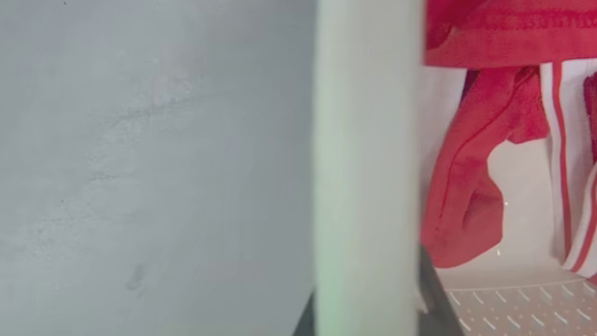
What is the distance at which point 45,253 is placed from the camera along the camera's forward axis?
0.304 meters

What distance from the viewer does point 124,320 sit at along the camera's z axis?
0.319 m

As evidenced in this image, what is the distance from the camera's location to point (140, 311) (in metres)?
0.313

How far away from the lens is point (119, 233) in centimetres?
29.2

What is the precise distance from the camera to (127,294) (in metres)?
0.309

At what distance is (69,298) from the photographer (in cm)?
31.7

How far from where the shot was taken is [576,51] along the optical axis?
0.159 m

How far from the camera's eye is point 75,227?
294mm
